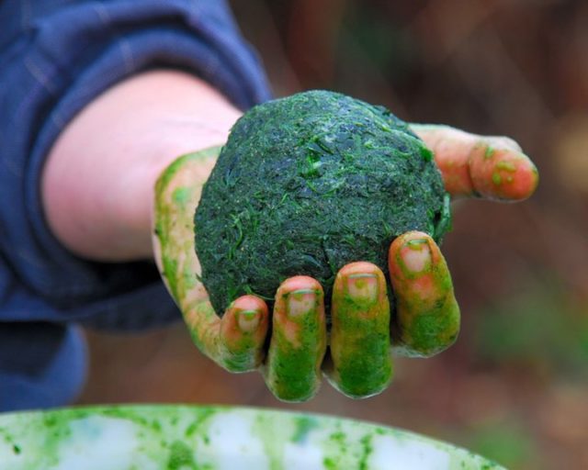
Prompt: Would you say the ball of woad is wider than 200 mm? Reply YES or NO.
Response: NO.

Prompt: The ball of woad — depth? Answer in millimetres. Number only.
Response: 387

